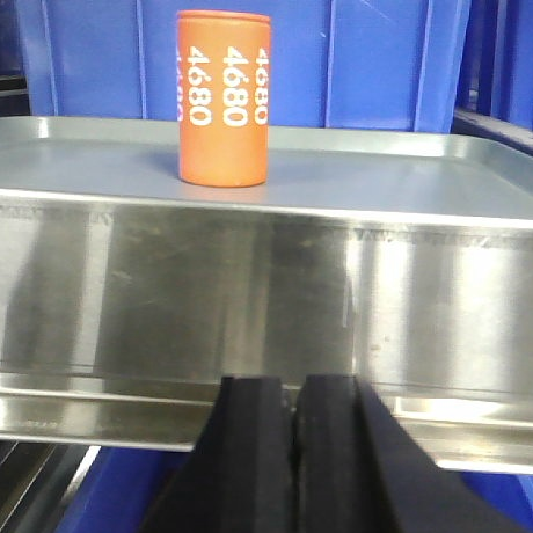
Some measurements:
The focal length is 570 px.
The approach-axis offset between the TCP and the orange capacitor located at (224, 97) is 0.18 metres.
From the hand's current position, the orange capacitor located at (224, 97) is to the left.
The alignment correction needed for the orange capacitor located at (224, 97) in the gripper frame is 0.03 metres to the left and 0.04 metres up.
